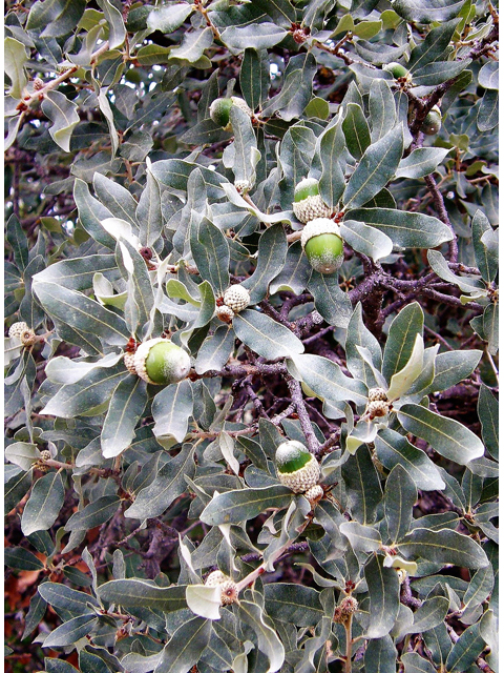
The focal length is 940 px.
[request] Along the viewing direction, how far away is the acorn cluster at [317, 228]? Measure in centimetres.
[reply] 31.0
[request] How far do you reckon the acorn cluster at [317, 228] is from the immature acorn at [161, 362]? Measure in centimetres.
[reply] 7.1
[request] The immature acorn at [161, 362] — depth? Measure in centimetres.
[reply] 28.6
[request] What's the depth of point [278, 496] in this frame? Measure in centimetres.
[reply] 29.9
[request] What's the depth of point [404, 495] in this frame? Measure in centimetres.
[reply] 29.0
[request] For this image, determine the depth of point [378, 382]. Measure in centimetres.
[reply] 29.0
